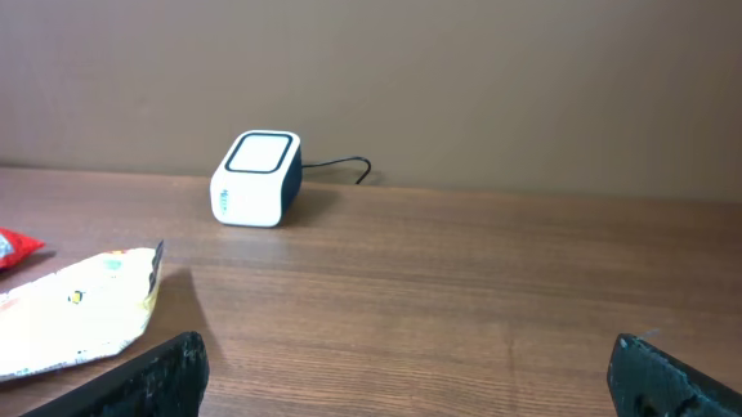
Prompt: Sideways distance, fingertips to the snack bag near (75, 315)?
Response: 0.250 m left

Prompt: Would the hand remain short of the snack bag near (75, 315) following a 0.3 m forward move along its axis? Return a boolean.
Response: false

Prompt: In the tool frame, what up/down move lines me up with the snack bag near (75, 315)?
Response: 0.137 m down

